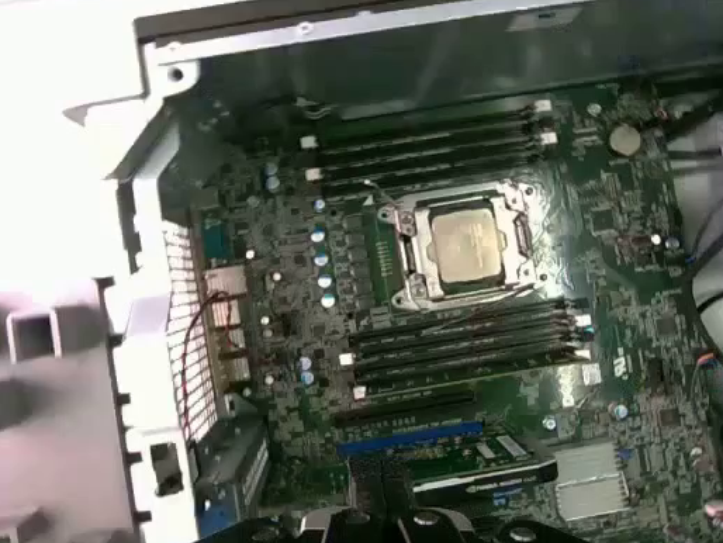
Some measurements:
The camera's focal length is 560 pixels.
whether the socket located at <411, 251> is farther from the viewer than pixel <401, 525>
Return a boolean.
True
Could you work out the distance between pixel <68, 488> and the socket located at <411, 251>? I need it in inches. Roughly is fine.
11 in
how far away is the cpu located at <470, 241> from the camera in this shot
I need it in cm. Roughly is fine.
36 cm
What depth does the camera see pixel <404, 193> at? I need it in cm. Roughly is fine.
36 cm
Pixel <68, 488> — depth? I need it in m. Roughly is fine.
0.35 m
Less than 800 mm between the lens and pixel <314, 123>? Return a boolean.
True
